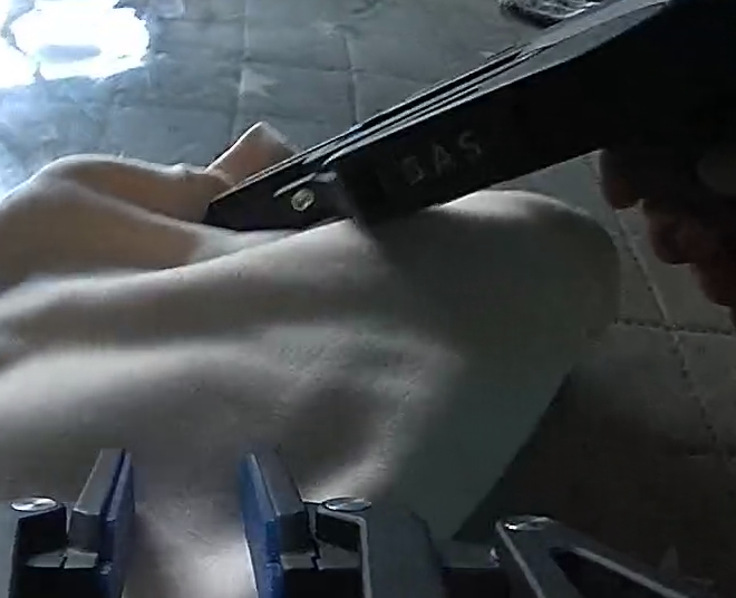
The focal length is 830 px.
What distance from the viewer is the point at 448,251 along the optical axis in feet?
0.634

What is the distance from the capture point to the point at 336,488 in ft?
0.530

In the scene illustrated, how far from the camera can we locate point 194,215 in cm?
23.8

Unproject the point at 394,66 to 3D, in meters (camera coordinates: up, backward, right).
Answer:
(0.114, -0.402, 0.015)

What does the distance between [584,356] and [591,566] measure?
169mm

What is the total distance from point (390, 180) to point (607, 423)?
0.103m

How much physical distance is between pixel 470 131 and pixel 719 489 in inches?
5.08

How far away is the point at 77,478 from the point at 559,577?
0.106m

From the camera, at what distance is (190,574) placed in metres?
0.141

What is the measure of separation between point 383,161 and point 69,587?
11.6 cm

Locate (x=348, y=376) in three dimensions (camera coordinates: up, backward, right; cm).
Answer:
(-1.7, -17.9, -0.4)

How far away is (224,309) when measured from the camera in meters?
0.185

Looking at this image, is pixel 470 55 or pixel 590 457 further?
pixel 470 55

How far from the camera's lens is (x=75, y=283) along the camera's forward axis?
0.198 metres

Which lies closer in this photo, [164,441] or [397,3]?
[164,441]

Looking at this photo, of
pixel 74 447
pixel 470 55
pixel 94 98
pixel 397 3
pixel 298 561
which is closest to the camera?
pixel 298 561

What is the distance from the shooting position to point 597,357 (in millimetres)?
253

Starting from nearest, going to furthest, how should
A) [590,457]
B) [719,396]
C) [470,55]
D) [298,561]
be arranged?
[298,561], [590,457], [719,396], [470,55]

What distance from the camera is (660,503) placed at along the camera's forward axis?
8.32 inches

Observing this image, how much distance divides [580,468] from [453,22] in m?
0.317

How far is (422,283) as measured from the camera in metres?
0.190

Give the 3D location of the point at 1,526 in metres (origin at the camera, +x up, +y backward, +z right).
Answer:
(-0.029, -0.092, -0.044)

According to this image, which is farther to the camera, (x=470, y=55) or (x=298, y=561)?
(x=470, y=55)
